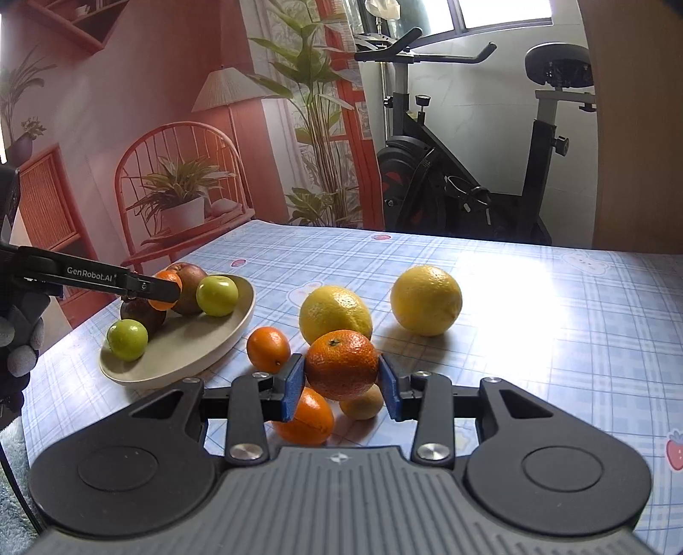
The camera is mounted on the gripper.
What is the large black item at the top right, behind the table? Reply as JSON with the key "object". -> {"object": "exercise bike"}
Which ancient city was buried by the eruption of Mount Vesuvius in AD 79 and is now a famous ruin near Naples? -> Pompeii
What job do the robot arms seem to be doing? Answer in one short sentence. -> They seem to be picking up fruit and gathering it on the plate.
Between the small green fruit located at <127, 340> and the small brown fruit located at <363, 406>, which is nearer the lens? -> the small brown fruit
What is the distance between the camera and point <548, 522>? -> 32 mm
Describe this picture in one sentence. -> A table with a pale checked cloth holds a plate and various fruits, with black robot grippers in view and a pink room scene with plants behind.
